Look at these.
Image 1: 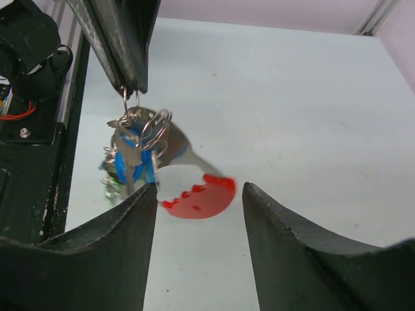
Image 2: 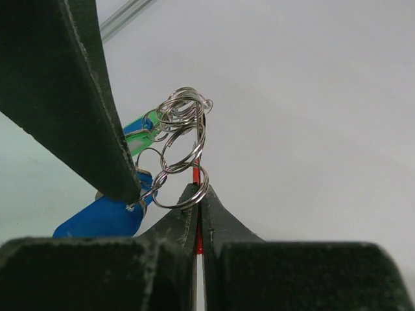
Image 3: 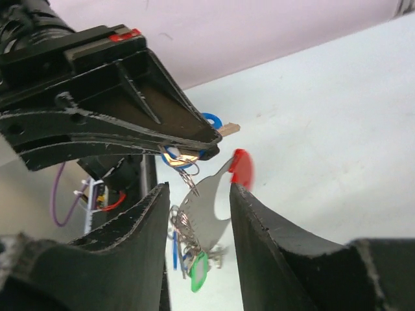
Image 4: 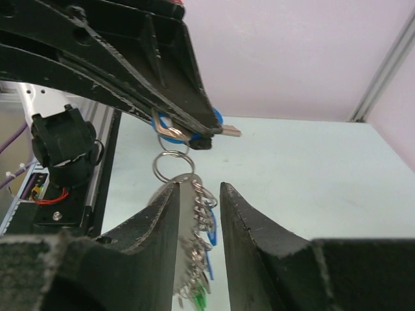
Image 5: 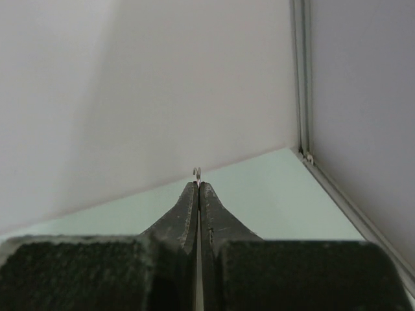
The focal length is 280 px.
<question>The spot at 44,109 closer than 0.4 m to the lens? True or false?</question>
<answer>false</answer>
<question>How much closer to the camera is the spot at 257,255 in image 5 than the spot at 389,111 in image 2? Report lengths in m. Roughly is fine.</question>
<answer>0.53 m</answer>
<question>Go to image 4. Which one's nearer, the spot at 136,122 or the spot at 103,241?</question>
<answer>the spot at 103,241</answer>
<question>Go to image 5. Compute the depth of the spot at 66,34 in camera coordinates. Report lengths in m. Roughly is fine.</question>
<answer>0.55 m</answer>
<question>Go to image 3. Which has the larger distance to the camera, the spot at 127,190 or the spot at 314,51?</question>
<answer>the spot at 314,51</answer>
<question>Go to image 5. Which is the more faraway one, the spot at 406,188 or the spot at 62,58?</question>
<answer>the spot at 62,58</answer>
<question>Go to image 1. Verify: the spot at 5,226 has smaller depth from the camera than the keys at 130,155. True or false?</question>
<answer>false</answer>
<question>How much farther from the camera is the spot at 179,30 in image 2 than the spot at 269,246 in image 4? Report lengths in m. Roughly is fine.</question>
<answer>0.65 m</answer>
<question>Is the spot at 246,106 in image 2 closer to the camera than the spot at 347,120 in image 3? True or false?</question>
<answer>false</answer>
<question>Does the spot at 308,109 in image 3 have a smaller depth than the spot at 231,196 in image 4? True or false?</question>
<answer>false</answer>
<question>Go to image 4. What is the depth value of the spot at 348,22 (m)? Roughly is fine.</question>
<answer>0.67 m</answer>
